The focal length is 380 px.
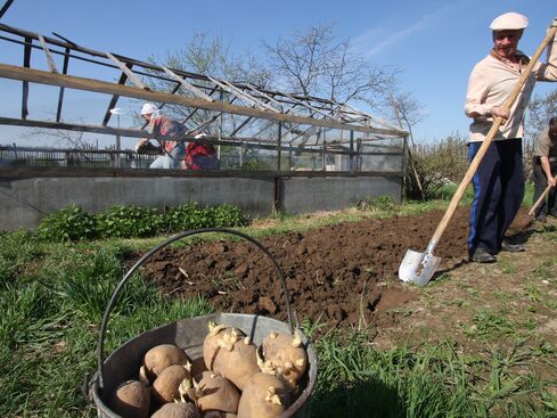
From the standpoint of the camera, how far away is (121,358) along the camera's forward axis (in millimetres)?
1332

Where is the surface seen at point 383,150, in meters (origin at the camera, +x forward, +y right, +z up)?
(10.25, 2.86, 1.58)

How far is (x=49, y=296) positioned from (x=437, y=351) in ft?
8.28

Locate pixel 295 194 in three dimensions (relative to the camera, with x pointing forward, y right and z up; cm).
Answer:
(817, 38, 32)

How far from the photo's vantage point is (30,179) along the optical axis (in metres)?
5.36

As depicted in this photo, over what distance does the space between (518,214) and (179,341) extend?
22.7ft

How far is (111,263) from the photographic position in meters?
3.15

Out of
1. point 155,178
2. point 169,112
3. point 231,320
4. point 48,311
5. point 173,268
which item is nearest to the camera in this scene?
point 231,320

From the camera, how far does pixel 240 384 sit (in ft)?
4.23

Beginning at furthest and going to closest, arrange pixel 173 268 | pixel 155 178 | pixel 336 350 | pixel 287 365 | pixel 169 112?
pixel 169 112
pixel 155 178
pixel 173 268
pixel 336 350
pixel 287 365

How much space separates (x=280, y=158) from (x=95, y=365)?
6.32 meters

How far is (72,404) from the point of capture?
70.6 inches

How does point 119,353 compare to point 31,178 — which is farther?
point 31,178

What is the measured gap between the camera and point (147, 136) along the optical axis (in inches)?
258

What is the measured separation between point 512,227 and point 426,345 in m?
4.28

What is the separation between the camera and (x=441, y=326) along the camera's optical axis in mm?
2381

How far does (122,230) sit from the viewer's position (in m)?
5.60

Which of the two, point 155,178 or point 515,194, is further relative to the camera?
point 155,178

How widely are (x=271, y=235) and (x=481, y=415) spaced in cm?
393

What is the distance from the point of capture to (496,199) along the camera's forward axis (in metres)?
3.59

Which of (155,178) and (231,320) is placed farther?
(155,178)

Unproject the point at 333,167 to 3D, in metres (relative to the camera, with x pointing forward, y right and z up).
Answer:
(9.20, 1.34, 1.00)

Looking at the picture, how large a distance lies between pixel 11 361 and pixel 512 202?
13.7 feet
